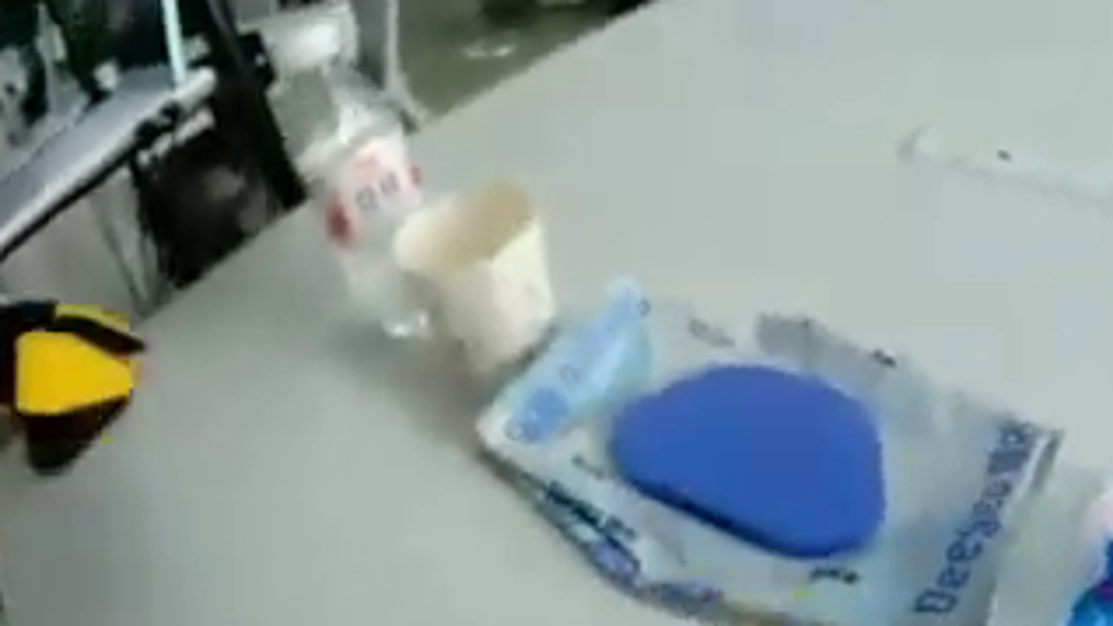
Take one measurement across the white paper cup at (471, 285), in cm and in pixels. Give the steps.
Physical size ~ 5.4 cm
Opposite edges: (428, 310), (545, 246)
Size in the image = sqrt((545 - 428)**2 + (310 - 246)**2) = 133 px
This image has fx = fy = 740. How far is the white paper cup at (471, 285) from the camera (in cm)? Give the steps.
Depth = focal length * physical size / size in the image = 740 * 5.4 / 133 = 30.0 cm
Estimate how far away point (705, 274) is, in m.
0.375
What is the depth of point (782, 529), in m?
0.240
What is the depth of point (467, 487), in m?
0.299
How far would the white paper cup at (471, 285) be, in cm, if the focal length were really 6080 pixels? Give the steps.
Depth = focal length * physical size / size in the image = 6080 * 5.4 / 133 = 246.9 cm
